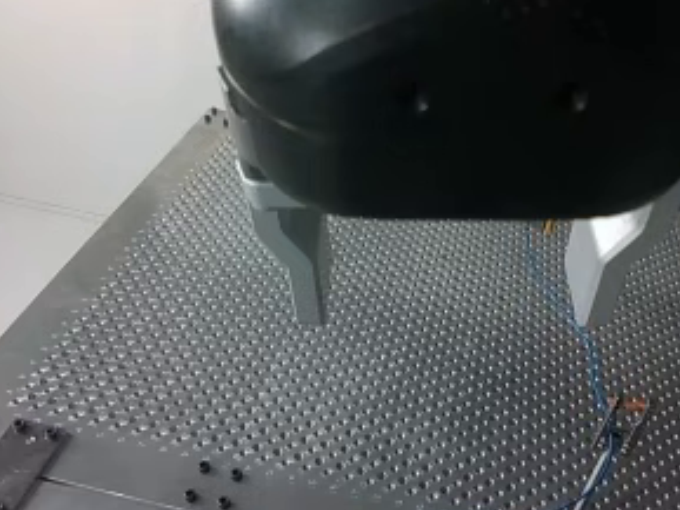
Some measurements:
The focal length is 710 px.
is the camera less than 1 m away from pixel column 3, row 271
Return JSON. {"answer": false}
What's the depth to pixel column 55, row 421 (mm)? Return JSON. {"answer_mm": 683}
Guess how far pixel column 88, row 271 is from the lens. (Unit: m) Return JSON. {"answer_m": 0.858}
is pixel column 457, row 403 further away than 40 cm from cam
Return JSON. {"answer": true}
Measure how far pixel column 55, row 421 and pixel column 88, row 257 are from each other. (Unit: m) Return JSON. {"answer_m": 0.250}
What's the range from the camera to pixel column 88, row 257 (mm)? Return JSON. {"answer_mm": 879}
